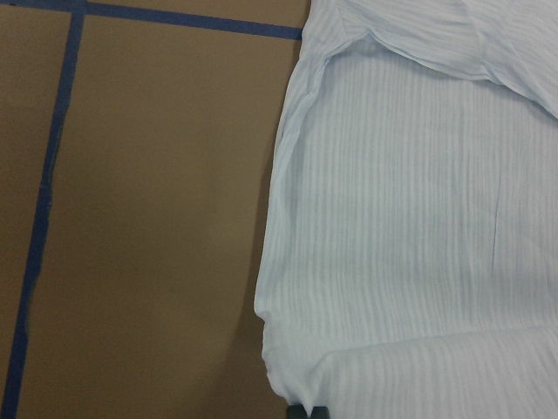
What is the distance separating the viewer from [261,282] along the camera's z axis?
274mm

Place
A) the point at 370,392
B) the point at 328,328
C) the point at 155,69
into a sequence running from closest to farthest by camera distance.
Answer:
the point at 370,392 → the point at 328,328 → the point at 155,69

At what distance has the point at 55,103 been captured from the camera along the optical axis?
0.927 feet

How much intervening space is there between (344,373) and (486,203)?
6.60 inches

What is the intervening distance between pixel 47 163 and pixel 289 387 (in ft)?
0.707

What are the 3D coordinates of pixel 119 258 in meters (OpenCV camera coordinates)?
(-0.107, 0.031, 0.271)

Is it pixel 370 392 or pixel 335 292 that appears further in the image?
pixel 335 292

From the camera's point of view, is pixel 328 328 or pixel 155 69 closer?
pixel 328 328

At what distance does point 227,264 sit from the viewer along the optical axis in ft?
0.907

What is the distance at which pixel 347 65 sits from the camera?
0.996ft

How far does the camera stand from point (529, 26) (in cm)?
31.8

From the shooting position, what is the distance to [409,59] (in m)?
0.308

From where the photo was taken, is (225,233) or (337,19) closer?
(225,233)

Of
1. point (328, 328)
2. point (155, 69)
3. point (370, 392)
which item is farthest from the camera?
point (155, 69)

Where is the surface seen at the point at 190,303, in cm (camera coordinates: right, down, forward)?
(-5.9, 6.1, 27.1)

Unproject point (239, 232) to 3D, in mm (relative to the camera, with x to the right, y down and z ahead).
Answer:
(-28, 14, 280)

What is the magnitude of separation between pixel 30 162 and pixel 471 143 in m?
0.315

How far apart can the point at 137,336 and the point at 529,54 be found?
356 millimetres

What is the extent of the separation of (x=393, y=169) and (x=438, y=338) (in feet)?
0.391

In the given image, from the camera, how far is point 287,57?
30.1 cm

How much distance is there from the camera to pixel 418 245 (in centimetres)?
28.9

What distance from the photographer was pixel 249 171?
286 millimetres

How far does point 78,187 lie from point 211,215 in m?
0.092
